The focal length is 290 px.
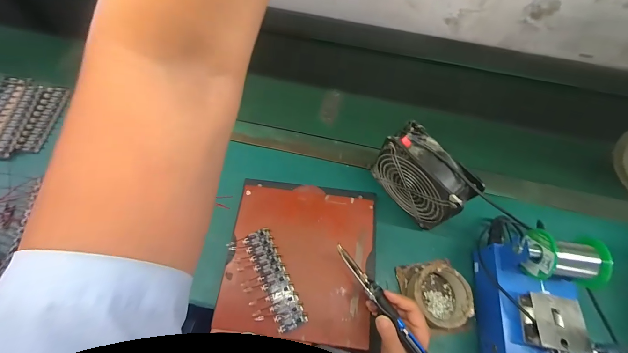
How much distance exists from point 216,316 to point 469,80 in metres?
0.80

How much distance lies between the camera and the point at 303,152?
0.57 m

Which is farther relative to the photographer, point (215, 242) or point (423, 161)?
point (215, 242)

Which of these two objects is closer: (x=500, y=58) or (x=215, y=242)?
(x=215, y=242)

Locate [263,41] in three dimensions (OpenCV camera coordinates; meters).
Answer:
(-0.098, -0.260, 0.549)

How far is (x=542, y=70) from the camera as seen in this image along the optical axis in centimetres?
64.1

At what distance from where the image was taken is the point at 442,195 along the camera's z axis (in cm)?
40.5

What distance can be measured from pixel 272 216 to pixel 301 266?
3.90 inches

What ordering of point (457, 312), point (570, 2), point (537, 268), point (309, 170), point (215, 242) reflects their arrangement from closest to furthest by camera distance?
point (537, 268), point (457, 312), point (215, 242), point (309, 170), point (570, 2)

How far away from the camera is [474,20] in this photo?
2.373 feet

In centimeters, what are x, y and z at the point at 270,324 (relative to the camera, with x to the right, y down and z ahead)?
(-6.3, 21.4, 41.2)

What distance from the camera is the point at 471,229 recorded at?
523mm

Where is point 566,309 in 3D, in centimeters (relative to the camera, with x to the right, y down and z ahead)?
(33.7, 17.7, 37.9)

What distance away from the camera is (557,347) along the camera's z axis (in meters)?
0.36

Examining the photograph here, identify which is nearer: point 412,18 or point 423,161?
point 423,161

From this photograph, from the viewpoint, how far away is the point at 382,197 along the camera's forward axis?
0.54 m

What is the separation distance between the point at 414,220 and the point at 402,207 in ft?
0.11

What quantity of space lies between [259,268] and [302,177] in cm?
19.9

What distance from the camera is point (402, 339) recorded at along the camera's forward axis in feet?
1.22

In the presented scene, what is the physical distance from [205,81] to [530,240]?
0.47 m

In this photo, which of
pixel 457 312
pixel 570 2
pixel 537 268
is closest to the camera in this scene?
pixel 537 268

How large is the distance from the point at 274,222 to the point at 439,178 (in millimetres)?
271

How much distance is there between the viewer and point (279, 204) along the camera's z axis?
50.3 cm
